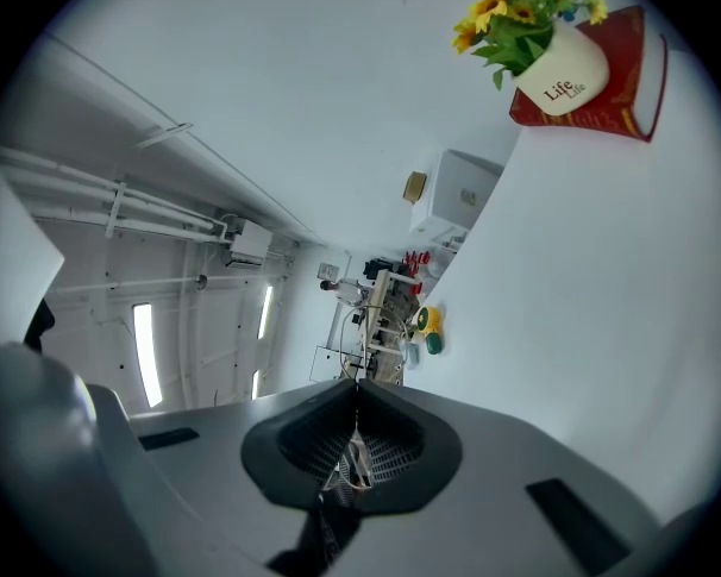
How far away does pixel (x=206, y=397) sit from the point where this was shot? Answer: 280.2 cm.
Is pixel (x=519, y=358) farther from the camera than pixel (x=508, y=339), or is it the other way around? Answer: Pixel (x=508, y=339).
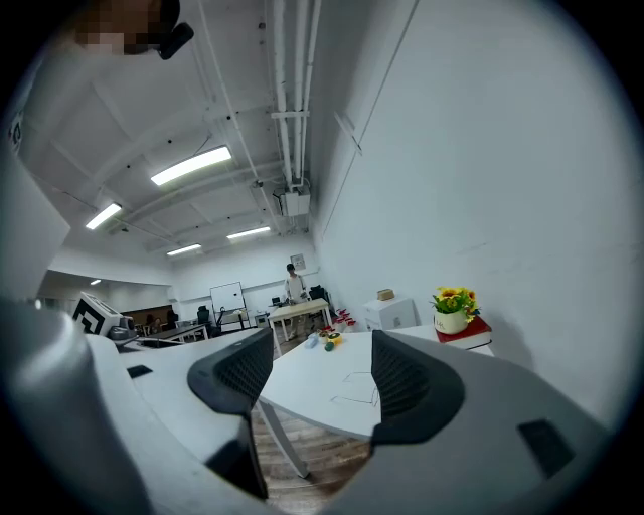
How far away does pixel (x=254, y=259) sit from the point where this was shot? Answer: 523.5 cm.
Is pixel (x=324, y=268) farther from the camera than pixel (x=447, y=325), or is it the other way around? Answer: Pixel (x=324, y=268).
